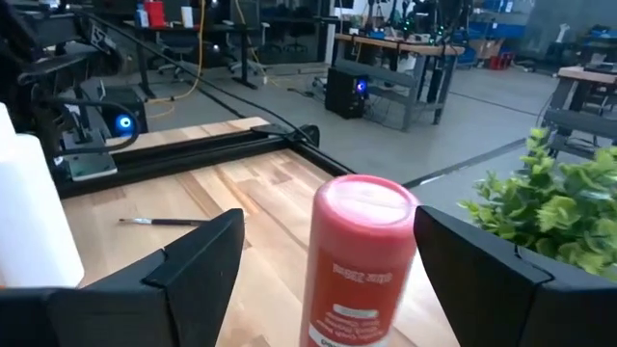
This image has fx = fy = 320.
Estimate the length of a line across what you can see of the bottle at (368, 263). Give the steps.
True size ≈ 4.5 cm
Edge pixels: (308, 258), (409, 268)
Size in pixels = sqrt((409 - 308)^2 + (268 - 258)^2) = 101 px
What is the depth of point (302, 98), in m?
3.953
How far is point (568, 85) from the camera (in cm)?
223.5
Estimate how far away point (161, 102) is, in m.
3.410
